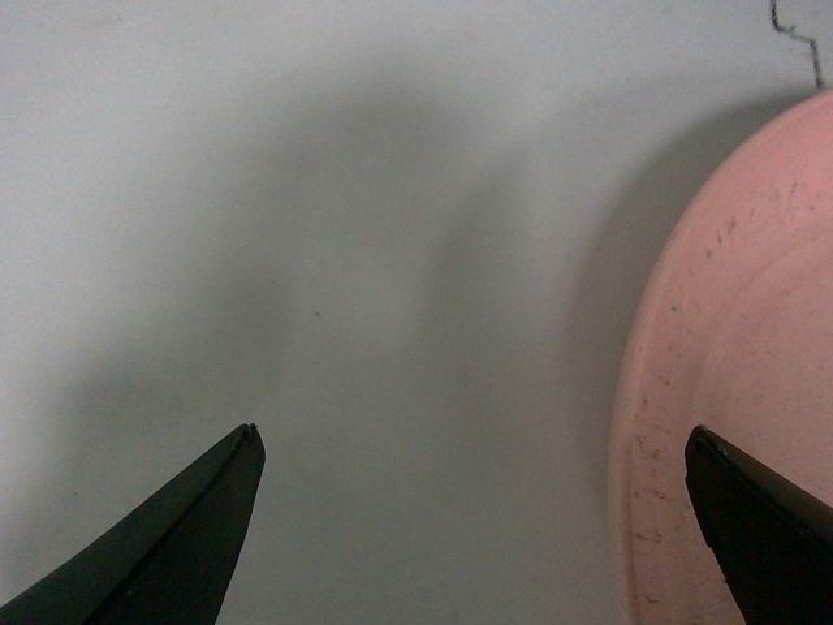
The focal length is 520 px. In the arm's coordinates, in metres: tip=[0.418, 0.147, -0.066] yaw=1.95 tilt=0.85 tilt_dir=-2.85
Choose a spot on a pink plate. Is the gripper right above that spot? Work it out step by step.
Pink plate: at (742, 389)
Spot straight below the gripper: (447, 437)
Error right in the picture ≈ 0.069 m
Error up in the picture ≈ 0.013 m
Picture right, in the arm's axes = (cos(yaw), sin(yaw)) = (cos(1.95), sin(1.95)) = (-0.370, 0.929)
Picture up, in the arm's axes = (-sin(yaw), cos(yaw)) = (-0.929, -0.370)
Move = error right × picture right + error up × picture up = 0.069 × (-0.370, 0.929) + 0.013 × (-0.929, -0.370) = (-0.038, 0.059) m
New position = tip + move = (0.418, 0.147) + (-0.038, 0.059) = (0.380, 0.206) m
Distance to move = √((-0.038)² + 0.059²) = 0.070 m
Lined up (within 0.02 m)? 0.070 ≥ 0.02, so no
